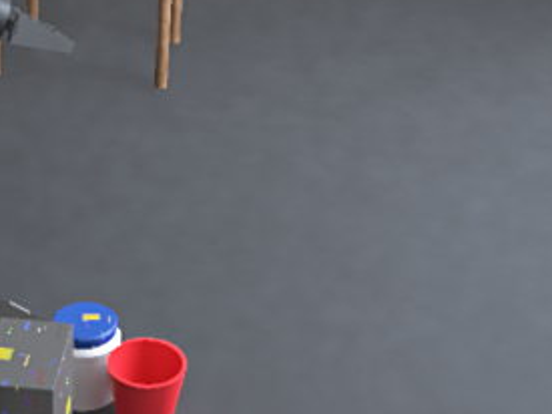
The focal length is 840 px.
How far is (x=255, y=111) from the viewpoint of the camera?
1762mm

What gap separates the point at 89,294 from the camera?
1075 millimetres

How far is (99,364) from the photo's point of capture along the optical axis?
33.51 inches

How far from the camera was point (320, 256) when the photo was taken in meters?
1.237

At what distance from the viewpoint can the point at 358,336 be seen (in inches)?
41.97

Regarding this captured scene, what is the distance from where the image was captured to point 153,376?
0.889 metres

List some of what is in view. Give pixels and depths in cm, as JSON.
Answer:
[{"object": "jar", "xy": [91, 352], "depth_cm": 84.3}, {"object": "cup", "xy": [145, 368], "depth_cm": 88.6}]

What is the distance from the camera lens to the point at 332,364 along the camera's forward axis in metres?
1.007

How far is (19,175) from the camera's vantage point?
4.481 feet

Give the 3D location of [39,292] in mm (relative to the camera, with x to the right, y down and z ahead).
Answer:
(-307, 112, 1064)
